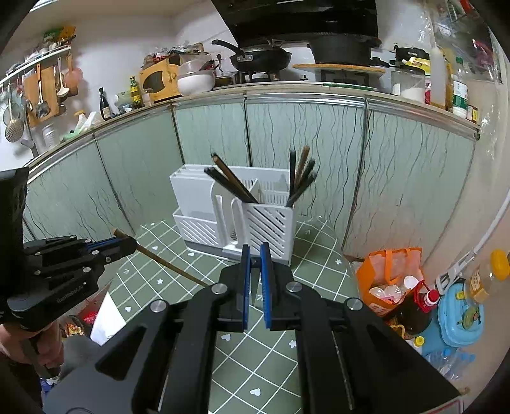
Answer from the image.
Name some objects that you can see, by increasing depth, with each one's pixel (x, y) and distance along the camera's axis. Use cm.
white plastic utensil holder: [207, 216]; 38.3 cm
wooden cutting board: [378, 72]; 50.8 cm
orange bag: [386, 267]; 53.3 cm
black cooking pot: [269, 58]; 74.0 cm
white bowl: [198, 82]; 75.8 cm
dark bottle: [105, 110]; 92.8 cm
green glass bottle: [135, 95]; 107.9 cm

